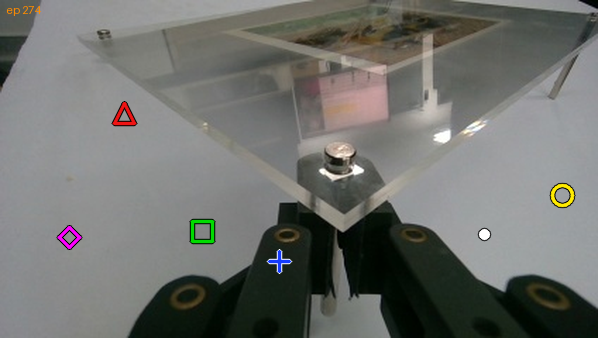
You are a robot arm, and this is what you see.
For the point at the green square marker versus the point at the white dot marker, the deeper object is the point at the white dot marker.
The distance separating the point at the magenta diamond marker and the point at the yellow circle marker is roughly 0.270m.
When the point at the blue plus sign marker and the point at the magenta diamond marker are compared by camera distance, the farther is the point at the magenta diamond marker.
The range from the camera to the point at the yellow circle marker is 0.190m.
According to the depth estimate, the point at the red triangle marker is 0.183m from the camera.
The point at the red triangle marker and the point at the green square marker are 0.098m apart.
